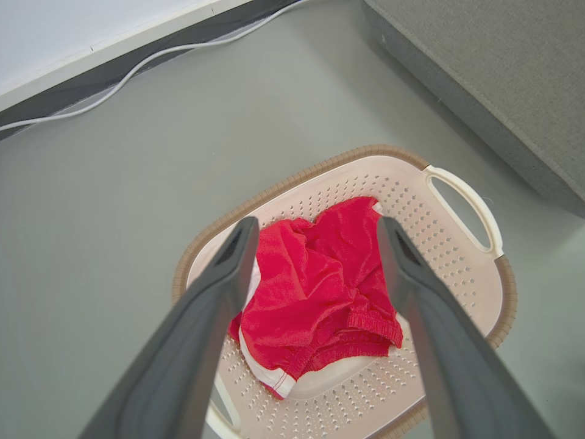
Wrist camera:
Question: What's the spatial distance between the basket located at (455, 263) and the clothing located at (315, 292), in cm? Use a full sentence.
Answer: The distance separating the basket located at (455, 263) and the clothing located at (315, 292) is roughly 14.7cm.

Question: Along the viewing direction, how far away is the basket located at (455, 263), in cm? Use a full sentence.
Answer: Looking through the camera, the basket located at (455, 263) is about 29.7cm away.

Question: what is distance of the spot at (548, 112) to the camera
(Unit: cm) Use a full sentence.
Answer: The z-distance from the camera to the spot at (548, 112) is 28.1cm.

